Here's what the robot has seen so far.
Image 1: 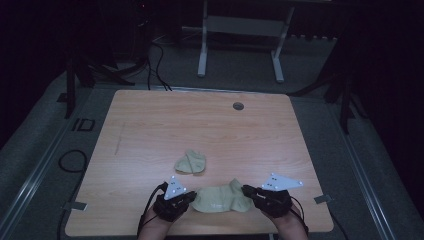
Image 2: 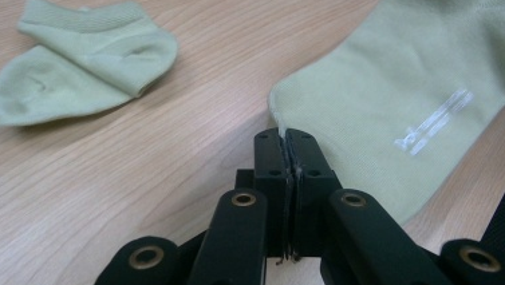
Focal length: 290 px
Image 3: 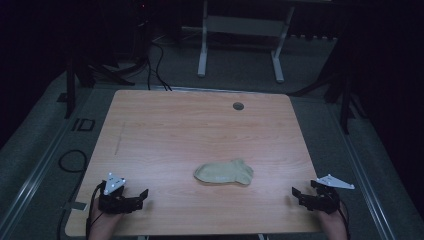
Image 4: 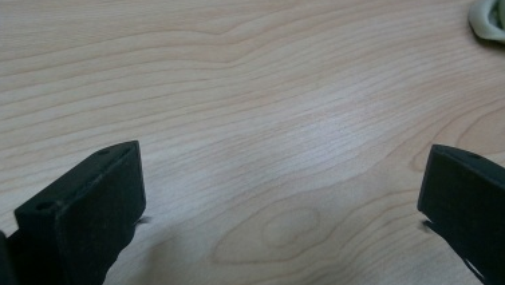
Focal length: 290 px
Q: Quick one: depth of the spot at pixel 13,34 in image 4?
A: 15.9 centimetres
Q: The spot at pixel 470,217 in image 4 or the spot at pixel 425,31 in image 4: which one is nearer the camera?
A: The spot at pixel 470,217 in image 4
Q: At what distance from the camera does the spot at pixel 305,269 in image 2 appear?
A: 13.7 centimetres
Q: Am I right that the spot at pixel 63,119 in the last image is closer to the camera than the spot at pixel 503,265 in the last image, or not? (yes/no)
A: No
